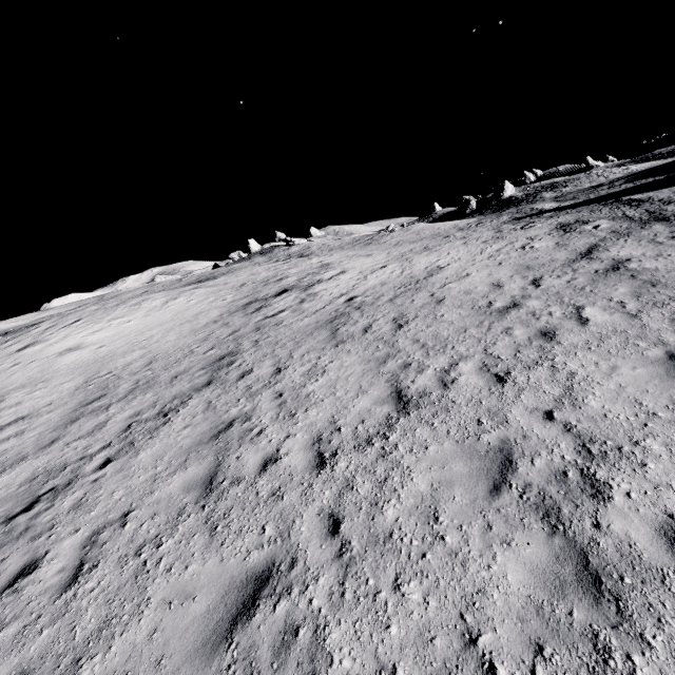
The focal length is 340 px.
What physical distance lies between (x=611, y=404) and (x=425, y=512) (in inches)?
152

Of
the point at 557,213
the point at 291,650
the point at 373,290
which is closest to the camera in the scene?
the point at 291,650

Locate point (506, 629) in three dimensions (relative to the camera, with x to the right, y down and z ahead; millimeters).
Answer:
(1738, 2994, 3465)

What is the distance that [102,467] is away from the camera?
754cm

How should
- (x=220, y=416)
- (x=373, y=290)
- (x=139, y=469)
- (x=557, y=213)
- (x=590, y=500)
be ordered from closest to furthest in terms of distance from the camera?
(x=590, y=500) → (x=139, y=469) → (x=220, y=416) → (x=373, y=290) → (x=557, y=213)

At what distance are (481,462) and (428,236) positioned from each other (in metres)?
26.7

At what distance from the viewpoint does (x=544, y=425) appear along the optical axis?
227 inches

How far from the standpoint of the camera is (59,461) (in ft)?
26.7

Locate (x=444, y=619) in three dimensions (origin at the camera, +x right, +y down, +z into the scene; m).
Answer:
(1.16, 3.05, 3.65)

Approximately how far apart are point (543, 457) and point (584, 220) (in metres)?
18.5

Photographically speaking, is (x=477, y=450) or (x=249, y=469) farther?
(x=249, y=469)

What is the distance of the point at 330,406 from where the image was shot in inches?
303

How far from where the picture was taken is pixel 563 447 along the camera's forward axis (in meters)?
5.28

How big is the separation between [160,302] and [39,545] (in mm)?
15386

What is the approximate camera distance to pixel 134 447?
7.96m

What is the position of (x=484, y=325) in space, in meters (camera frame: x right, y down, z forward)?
(4.16, -0.34, 9.55)

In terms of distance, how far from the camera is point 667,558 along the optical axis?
369 cm

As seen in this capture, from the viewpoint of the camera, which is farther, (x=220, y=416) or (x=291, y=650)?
(x=220, y=416)

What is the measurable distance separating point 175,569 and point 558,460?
5895 mm

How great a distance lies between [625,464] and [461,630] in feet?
10.9

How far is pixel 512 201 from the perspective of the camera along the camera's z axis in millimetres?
55469

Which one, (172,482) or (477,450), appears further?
(172,482)

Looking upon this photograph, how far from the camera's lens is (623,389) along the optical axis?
6090mm
